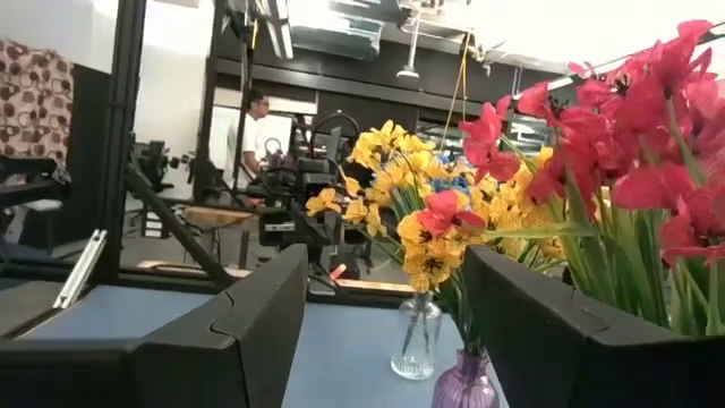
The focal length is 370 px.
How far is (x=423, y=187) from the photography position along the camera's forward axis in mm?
297

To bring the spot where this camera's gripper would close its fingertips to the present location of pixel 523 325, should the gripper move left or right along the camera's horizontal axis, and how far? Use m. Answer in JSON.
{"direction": "right", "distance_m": 0.023}

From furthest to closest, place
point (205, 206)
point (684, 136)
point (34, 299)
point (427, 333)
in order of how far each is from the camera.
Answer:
point (205, 206) → point (34, 299) → point (427, 333) → point (684, 136)

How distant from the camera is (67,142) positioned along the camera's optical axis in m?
3.422

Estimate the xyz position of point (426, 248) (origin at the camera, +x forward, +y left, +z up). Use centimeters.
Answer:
(21.0, -3.8, -2.8)

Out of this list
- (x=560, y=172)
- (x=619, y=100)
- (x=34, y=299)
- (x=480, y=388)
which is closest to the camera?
(x=619, y=100)

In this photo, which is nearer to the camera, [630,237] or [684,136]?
[684,136]

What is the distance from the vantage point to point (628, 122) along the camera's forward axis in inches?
5.88

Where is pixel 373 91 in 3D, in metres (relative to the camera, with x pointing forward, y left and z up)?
(4.687, -0.161, 1.385)

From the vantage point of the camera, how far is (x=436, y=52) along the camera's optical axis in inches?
184.07

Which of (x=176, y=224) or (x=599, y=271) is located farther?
(x=176, y=224)

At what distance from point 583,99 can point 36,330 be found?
27.31 inches

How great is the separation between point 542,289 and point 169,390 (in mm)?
68

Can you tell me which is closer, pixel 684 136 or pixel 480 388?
pixel 684 136

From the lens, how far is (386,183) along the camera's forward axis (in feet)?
1.027

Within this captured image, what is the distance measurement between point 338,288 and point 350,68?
4286 millimetres

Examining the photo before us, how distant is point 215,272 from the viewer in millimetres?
734

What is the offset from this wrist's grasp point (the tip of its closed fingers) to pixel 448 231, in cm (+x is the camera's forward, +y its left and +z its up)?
(8.4, -3.5, 0.2)

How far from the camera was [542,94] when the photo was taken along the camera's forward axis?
6.43 inches

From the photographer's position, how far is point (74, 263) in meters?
0.735

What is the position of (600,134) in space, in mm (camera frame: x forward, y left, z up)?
(161, -106, 29)

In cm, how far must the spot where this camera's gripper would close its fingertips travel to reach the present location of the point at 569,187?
11.4

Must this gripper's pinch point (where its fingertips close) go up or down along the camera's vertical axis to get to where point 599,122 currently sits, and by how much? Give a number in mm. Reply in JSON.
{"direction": "up", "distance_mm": 53}

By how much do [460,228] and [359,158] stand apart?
0.189 metres

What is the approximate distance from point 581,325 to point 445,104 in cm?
496.5

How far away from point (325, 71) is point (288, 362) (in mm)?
4889

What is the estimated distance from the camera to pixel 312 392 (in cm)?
45.3
